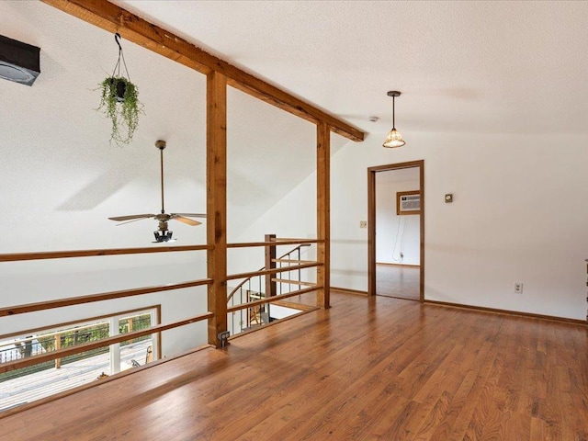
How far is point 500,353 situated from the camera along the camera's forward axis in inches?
109

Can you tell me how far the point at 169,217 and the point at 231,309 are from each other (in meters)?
1.64

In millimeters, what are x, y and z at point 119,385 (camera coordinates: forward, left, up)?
(2182, 1160, -1099)

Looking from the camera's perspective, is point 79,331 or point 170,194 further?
point 79,331

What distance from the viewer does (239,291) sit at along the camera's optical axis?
8109mm

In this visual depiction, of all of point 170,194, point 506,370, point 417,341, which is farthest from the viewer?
point 170,194

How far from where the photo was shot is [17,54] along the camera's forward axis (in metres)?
2.25

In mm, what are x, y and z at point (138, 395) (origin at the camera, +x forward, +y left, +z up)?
(2053, 977, -1098)

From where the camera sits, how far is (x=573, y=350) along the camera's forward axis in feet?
9.33

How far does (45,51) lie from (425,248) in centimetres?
460

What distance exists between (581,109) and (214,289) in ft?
11.3

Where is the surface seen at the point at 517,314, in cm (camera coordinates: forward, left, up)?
(395, -270, -114)

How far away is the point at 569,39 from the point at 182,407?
2.96 metres

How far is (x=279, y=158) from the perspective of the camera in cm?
502

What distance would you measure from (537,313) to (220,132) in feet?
13.3

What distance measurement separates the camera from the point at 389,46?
6.94 ft

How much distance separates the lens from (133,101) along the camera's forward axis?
2.39m

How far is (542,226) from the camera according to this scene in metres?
3.78

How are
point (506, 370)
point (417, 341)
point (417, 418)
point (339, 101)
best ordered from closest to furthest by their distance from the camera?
point (417, 418) → point (506, 370) → point (417, 341) → point (339, 101)

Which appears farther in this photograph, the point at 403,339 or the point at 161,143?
the point at 161,143

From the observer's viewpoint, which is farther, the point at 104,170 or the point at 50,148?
the point at 104,170

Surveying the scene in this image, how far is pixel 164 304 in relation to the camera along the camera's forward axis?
275 inches

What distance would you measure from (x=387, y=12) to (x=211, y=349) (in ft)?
9.03
